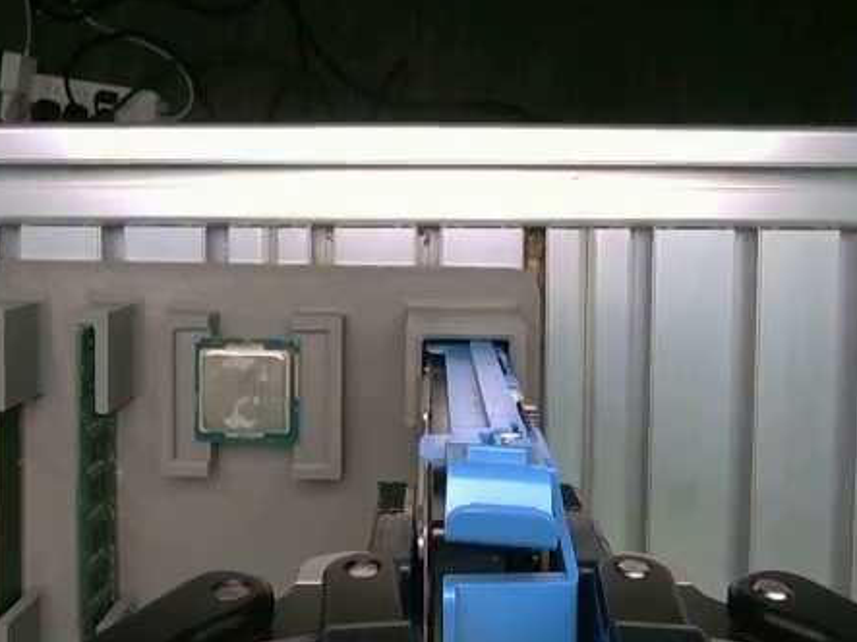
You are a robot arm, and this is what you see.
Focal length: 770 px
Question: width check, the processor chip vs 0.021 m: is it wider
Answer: yes

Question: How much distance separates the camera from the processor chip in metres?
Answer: about 0.269 m

